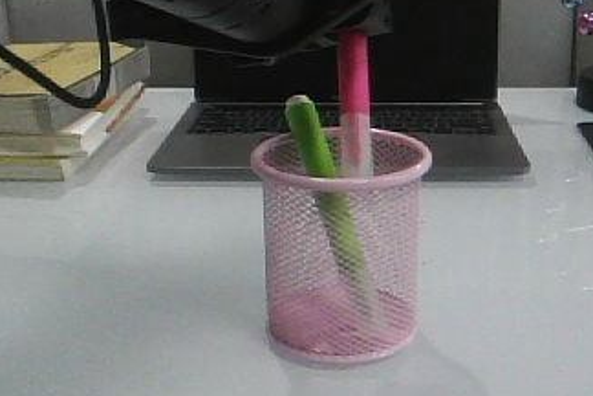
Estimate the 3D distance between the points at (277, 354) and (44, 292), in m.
0.16
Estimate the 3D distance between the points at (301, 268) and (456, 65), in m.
0.50
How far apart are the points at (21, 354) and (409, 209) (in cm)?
21.6
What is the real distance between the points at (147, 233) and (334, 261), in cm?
23.3
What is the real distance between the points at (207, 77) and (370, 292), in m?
0.52
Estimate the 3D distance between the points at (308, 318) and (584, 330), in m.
0.15
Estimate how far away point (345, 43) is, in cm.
45.0
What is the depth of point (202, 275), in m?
0.56
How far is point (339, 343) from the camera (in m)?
0.45
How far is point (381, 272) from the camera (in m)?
0.44
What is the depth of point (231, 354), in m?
0.47
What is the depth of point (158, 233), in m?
0.62
